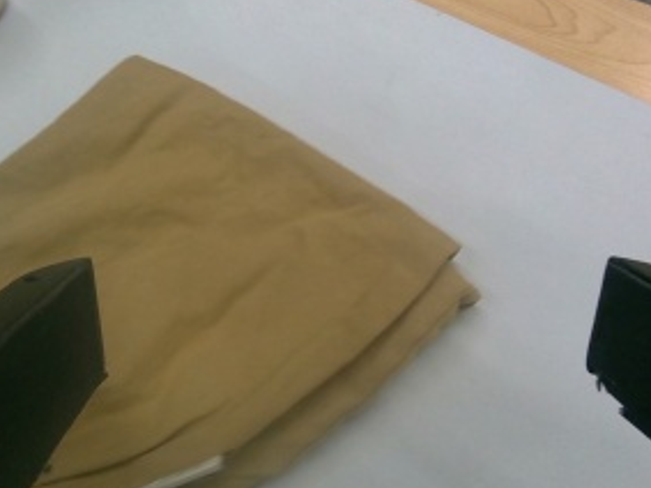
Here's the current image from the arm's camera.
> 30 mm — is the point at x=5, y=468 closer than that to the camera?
no
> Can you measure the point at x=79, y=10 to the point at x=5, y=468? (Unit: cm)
~30.1 cm
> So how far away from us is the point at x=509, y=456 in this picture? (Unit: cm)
~16.6 cm
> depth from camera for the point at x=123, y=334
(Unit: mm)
~168 mm
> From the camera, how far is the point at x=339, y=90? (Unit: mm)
~248 mm
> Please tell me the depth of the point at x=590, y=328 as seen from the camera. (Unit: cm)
~18.6 cm
